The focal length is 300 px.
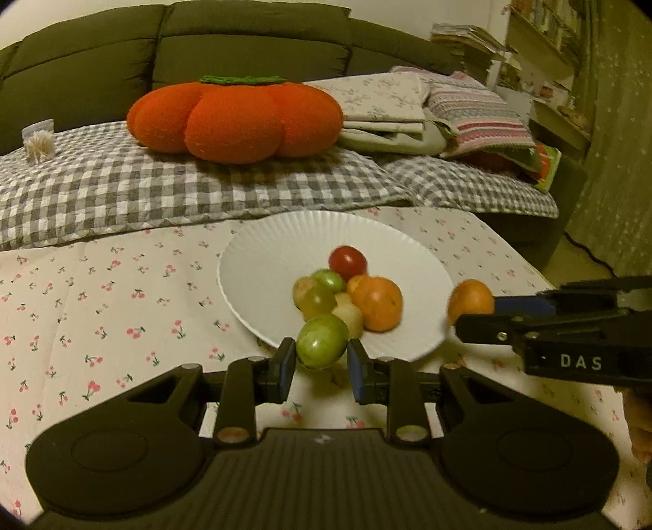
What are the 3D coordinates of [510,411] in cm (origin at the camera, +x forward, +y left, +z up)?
(6.0, -4.8, -3.5)

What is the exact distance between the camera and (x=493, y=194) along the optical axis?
567 mm

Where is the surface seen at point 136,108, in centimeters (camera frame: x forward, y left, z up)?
(35.2, 28.7, 25.5)

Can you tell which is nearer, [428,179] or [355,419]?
[355,419]

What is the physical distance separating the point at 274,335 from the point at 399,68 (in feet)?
2.896

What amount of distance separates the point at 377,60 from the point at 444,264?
2.684 ft

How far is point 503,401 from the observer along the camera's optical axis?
7.0cm

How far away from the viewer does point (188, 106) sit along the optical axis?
1.059 feet

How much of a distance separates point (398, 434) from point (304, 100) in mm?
433

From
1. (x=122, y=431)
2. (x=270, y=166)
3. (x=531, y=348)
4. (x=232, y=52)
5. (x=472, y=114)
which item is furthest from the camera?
(x=232, y=52)

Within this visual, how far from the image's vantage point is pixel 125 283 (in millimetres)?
258

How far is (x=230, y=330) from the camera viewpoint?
0.782 ft

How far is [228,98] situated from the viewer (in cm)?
33.6

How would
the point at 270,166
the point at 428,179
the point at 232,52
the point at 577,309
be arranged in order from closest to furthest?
the point at 577,309, the point at 270,166, the point at 428,179, the point at 232,52

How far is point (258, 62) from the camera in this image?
69.8 centimetres

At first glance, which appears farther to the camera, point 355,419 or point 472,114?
point 472,114

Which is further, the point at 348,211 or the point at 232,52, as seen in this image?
the point at 232,52

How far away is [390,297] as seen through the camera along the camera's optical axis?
22.5 cm

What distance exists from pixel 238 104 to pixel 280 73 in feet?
1.760

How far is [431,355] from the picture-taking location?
24.6 cm

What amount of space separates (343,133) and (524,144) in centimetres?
46.4

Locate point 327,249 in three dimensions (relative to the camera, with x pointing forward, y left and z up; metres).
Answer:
(0.325, -0.005, 0.026)

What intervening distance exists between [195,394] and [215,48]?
0.919 metres
